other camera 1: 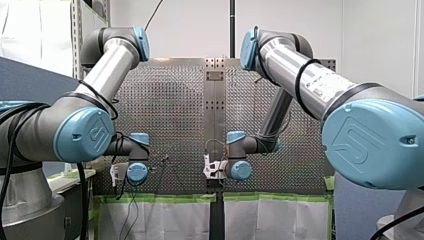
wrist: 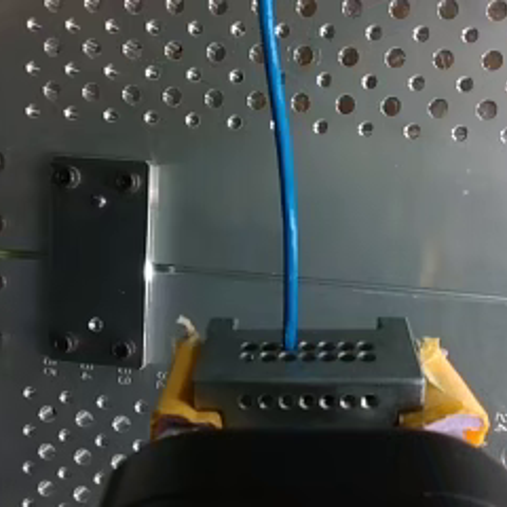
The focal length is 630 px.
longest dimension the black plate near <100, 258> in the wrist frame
Along its longest axis, the black plate near <100, 258> in the wrist frame measures 3.8 in.
